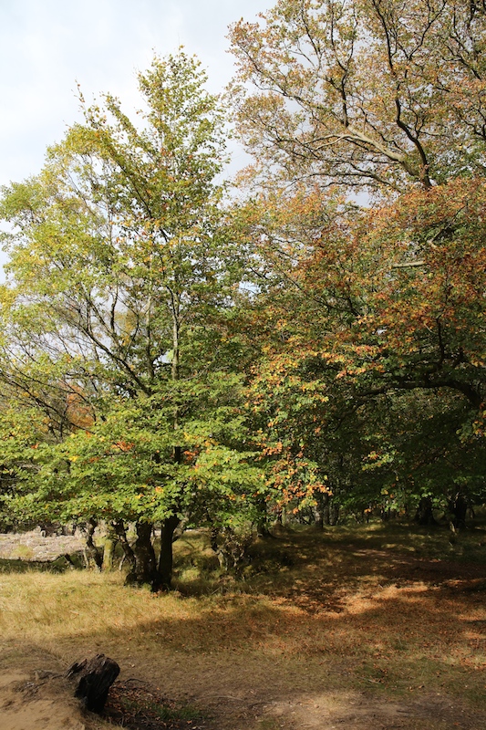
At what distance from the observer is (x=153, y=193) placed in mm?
13266

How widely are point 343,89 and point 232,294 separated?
8.49 metres

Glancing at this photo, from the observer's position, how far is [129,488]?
10742 mm

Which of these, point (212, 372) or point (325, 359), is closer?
point (325, 359)

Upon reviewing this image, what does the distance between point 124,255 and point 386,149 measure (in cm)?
1049

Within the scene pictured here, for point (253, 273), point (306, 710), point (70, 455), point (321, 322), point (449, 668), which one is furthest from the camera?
point (253, 273)

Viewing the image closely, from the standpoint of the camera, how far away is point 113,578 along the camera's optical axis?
54.3 feet

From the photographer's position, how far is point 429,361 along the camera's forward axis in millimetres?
12133

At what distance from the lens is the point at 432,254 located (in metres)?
10.9

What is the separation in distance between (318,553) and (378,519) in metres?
20.6

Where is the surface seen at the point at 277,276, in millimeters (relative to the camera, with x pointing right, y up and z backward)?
(1203, 3056, -15539)

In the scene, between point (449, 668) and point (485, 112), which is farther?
point (485, 112)

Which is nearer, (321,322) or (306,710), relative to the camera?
(306,710)

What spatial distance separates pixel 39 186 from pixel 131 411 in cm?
1015

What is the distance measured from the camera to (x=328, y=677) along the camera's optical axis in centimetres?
861

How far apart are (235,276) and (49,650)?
1081cm

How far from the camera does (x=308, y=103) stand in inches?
677

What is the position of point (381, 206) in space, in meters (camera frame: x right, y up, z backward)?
(4.82, 5.50, -15.55)

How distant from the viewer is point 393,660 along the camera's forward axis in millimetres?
9664

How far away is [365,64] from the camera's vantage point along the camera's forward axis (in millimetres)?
16547

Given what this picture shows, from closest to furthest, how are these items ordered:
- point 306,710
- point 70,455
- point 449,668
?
point 306,710, point 449,668, point 70,455

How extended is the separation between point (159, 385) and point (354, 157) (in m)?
12.9

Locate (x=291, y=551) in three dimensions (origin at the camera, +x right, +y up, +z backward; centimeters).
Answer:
(229, -884, -2120)
